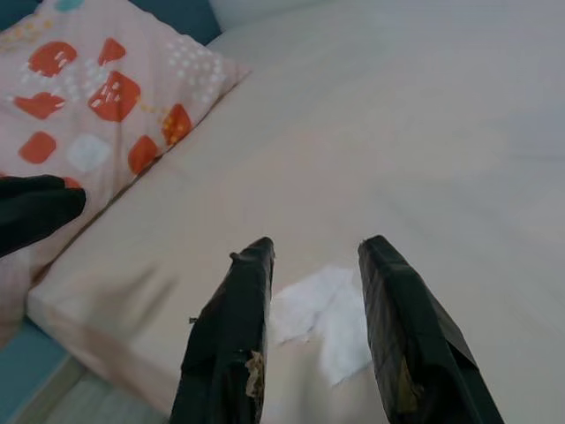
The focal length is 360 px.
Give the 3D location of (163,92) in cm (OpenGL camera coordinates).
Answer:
(-20.3, 19.5, -61.1)

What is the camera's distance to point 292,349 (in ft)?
0.853

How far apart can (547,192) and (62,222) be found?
36.0cm

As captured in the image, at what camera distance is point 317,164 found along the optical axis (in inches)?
16.52

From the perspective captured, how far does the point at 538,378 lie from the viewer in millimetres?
193

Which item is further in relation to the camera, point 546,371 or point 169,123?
point 169,123

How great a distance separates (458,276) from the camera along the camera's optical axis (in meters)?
0.254

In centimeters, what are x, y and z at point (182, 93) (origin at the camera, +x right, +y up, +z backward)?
(-17.8, 20.0, -63.3)

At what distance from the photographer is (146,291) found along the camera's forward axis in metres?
0.370

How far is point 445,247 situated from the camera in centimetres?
27.5

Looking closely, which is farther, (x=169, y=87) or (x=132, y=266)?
(x=169, y=87)

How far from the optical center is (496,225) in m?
0.274

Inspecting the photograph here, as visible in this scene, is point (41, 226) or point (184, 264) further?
point (184, 264)

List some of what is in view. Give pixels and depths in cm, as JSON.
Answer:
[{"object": "tissue", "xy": [322, 313], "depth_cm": 27.1}]

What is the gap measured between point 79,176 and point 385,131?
0.427m

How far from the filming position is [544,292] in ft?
0.739

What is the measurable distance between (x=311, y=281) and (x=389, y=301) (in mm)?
225

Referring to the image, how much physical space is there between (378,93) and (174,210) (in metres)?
0.315
